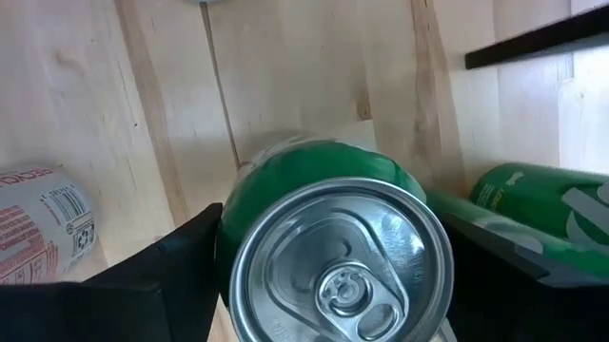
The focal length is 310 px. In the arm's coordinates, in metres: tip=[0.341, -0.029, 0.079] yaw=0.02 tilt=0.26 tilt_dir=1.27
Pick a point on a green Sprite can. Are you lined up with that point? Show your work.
Green Sprite can: pixel (333, 238)
Where the gripper would land: (332, 219)
Error right in the image ≈ -0.007 m
Error up in the image ≈ 0.006 m (measured in the arm's xy plane; from this camera angle, the point appears below the landing spot)
Image right, in the arm's axes = (cos(yaw), sin(yaw)) = (cos(0.02), sin(0.02)) = (1.000, 0.020)
Image up, in the arm's axes = (-sin(yaw), cos(yaw)) = (-0.020, 1.000)
Move = error right · image right + error up · image up = -0.007 · (1.000, 0.020) + 0.006 · (-0.020, 1.000) = (-0.007, 0.006) m
New position = tip + move = (0.341, -0.029) + (-0.007, 0.006) = (0.334, -0.023) m
Length of the move = √((-0.007)² + 0.006²) = 0.009 m
Lined up (within 0.02 m)? 0.009 < 0.02, so yes
